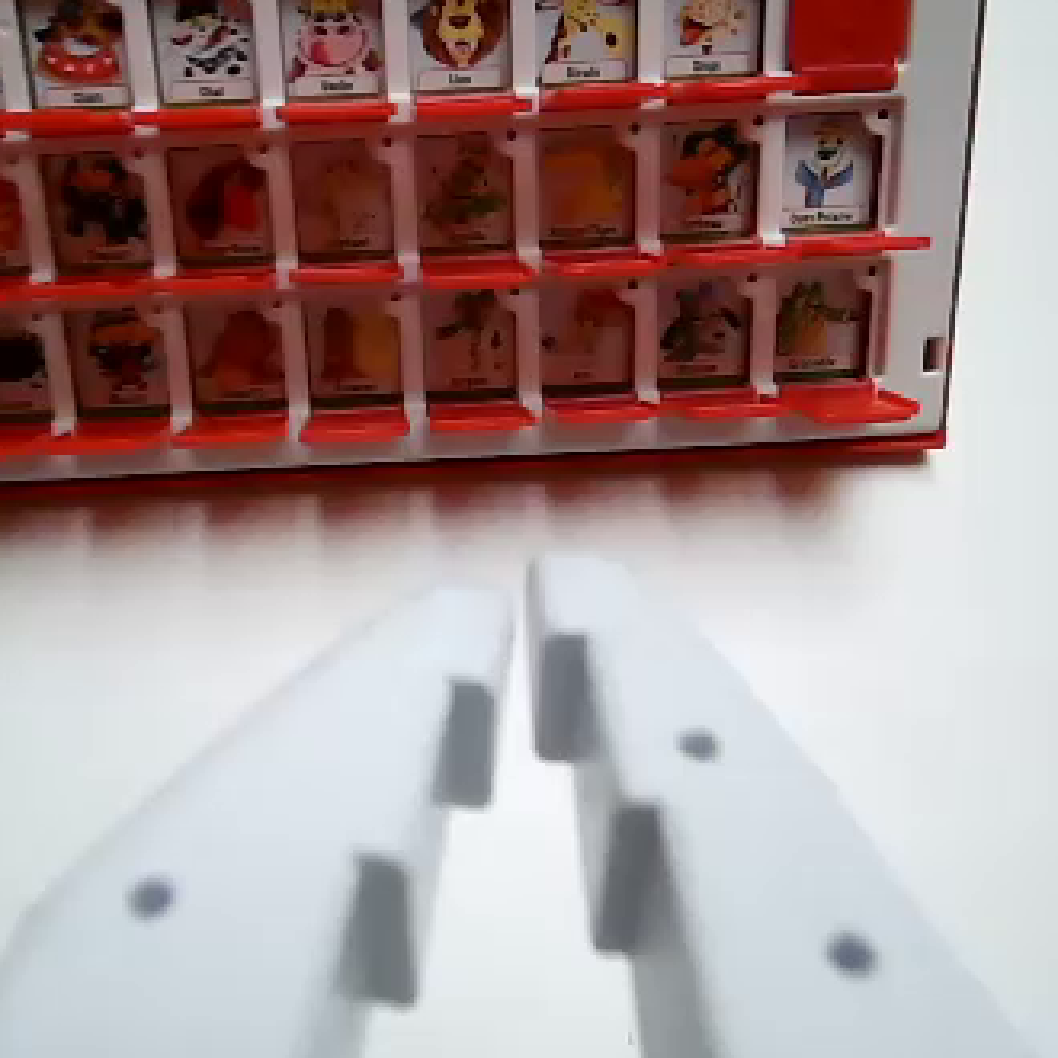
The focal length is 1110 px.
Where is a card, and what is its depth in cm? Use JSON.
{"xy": [75, 27], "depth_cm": 27.2}
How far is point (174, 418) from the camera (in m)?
0.296
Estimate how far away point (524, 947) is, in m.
0.247
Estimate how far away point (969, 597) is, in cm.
28.6
